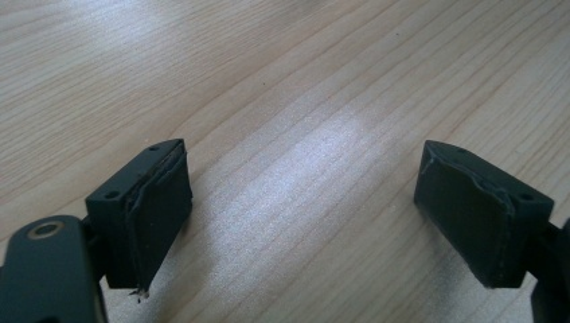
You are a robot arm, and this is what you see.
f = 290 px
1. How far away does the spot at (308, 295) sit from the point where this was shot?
9.2 cm
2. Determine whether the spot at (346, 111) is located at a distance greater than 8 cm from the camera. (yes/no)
yes
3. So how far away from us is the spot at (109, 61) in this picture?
12.9 cm
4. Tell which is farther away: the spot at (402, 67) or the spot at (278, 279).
the spot at (402, 67)
